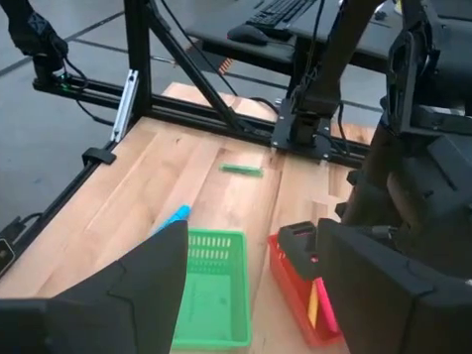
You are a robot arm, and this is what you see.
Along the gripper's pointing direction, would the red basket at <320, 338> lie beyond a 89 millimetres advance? yes
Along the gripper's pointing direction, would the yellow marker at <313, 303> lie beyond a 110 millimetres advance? yes
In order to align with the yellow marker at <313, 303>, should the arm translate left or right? right
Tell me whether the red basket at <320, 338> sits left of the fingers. no
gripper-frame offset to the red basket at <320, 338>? 113 millimetres right, then 280 millimetres down, then 214 millimetres forward
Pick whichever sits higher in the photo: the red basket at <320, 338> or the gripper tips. the gripper tips
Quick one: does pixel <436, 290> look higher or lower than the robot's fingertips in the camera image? lower
